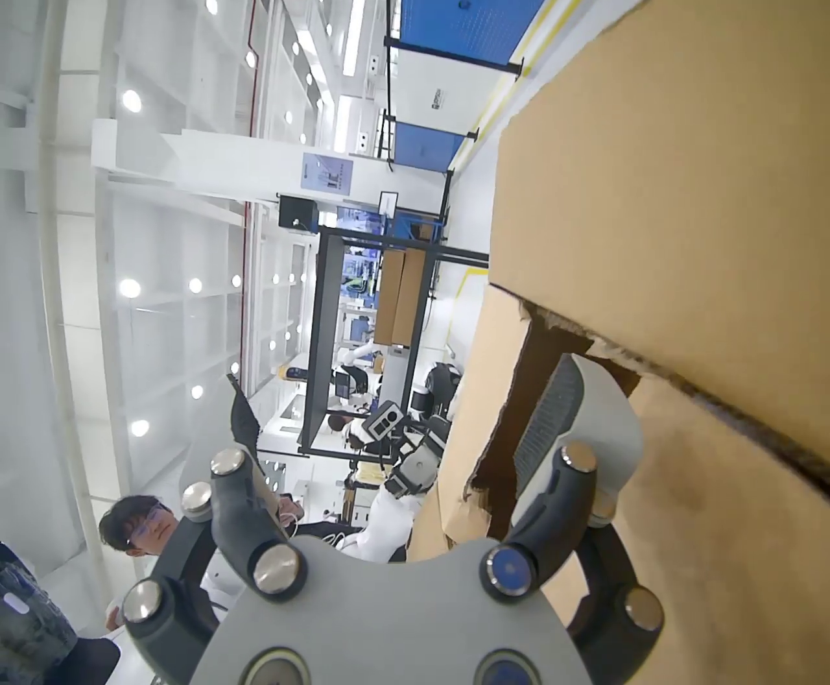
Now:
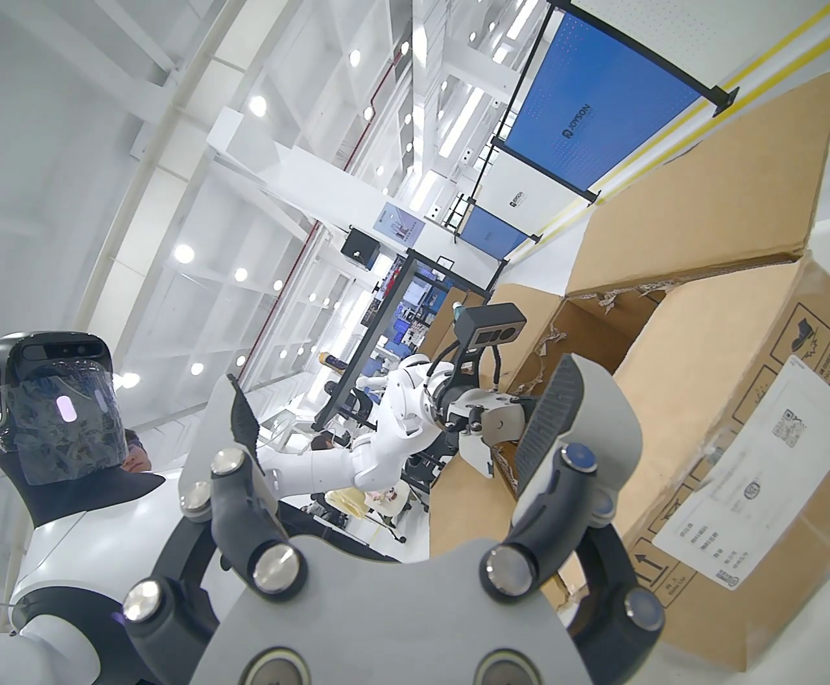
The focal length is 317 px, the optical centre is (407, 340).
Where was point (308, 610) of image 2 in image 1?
on the gripper
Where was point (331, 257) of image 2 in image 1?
[276, 231]
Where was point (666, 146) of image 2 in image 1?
out of view
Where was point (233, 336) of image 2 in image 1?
[217, 347]
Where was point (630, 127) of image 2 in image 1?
out of view
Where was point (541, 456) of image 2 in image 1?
on the gripper
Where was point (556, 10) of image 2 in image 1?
out of view
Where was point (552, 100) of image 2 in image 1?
out of view
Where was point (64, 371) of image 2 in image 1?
out of view
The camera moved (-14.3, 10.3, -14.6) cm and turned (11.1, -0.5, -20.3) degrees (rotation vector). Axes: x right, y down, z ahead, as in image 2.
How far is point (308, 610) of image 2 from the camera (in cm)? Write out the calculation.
Match in image 1: it moves with the camera, so can't triangulate
Depth ≈ 5.4 cm
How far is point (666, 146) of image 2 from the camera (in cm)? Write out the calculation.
Match in image 1: out of view, so can't triangulate
Depth ≈ 195.1 cm
